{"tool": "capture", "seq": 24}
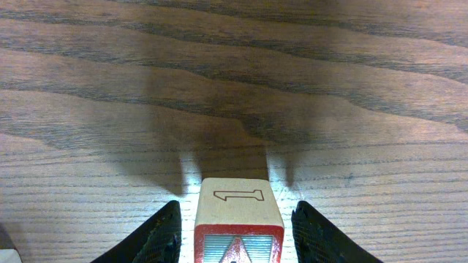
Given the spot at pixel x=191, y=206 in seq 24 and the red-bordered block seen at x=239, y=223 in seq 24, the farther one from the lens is the spot at pixel x=191, y=206 in seq 24.
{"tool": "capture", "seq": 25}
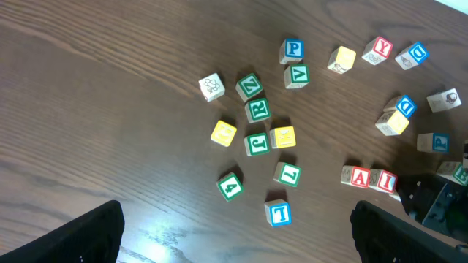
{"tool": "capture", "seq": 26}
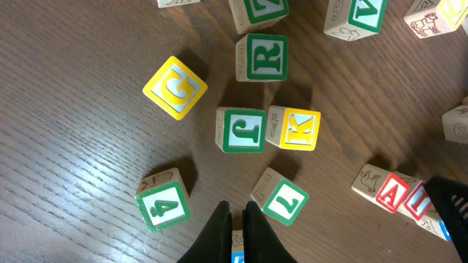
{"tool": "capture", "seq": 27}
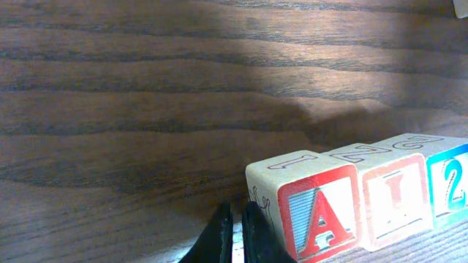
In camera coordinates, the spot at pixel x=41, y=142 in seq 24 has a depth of 9.4 centimeters.
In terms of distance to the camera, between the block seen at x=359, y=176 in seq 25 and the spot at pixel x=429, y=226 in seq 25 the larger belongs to the block seen at x=359, y=176 in seq 25.
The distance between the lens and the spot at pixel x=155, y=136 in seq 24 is 9.6 centimeters.
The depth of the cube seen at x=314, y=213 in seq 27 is 7.4 centimeters.
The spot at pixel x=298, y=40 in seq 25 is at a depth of 41.1 centimeters.
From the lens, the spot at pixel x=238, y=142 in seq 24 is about 9.9 centimeters away.
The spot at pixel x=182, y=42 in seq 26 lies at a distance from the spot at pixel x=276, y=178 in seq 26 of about 12.5 centimeters.
